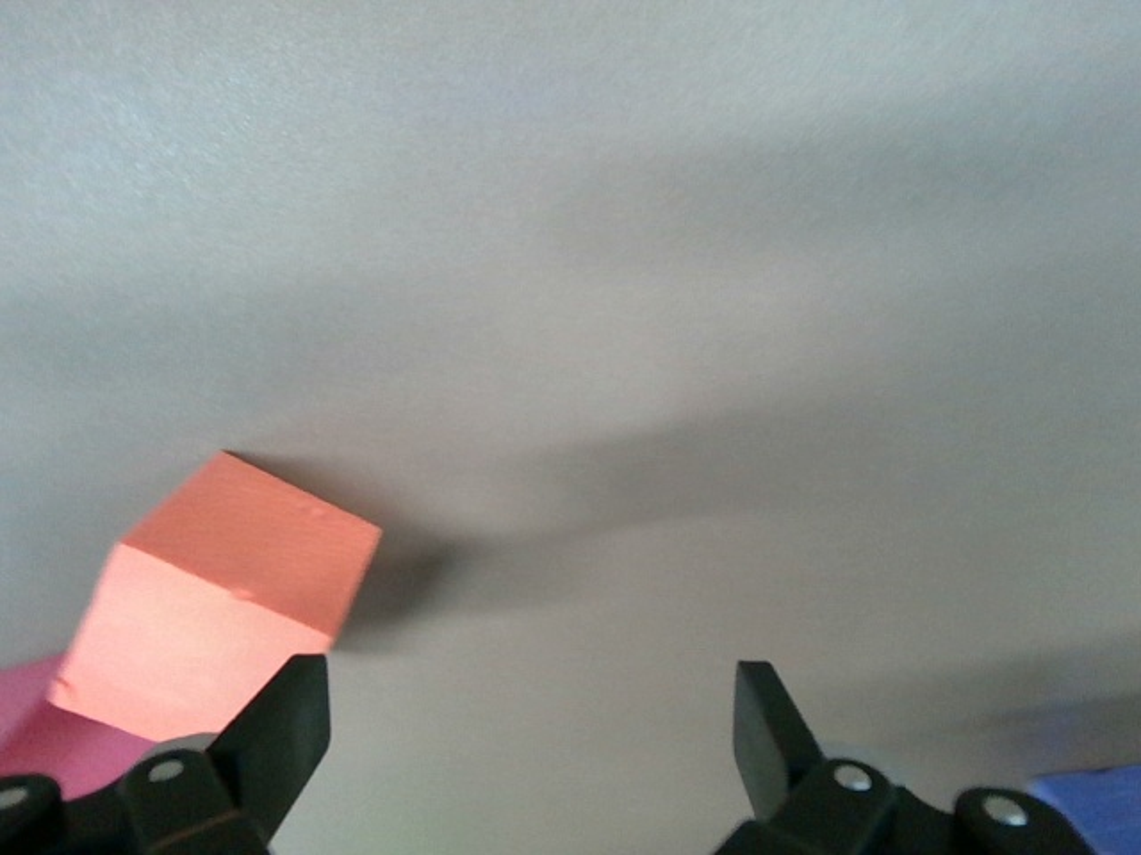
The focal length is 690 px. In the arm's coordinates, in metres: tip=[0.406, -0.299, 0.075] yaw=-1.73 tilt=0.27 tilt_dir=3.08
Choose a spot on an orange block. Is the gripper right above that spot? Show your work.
Orange block: at (239, 574)
Spot straight below the gripper: (539, 527)
Offset right in the picture ≈ -0.080 m
Offset up in the picture ≈ 0.015 m (measured parallel to the ground, though from here the point appears below the landing spot)
Picture right, in the arm's axes = (cos(yaw), sin(yaw)) = (cos(-1.73), sin(-1.73)) = (-0.159, -0.987)
Picture up, in the arm's axes = (-sin(yaw), cos(yaw)) = (0.987, -0.159)
Move = offset right * picture right + offset up * picture up = -0.080 * (-0.159, -0.987) + 0.015 * (0.987, -0.159) = (0.028, 0.077) m
New position = tip + move = (0.406, -0.299) + (0.028, 0.077) = (0.434, -0.222) m
Distance to move = sqrt(0.028^2 + 0.077^2) = 0.082 m
Lined up (within 0.02 m)? 0.082 >= 0.02, so no
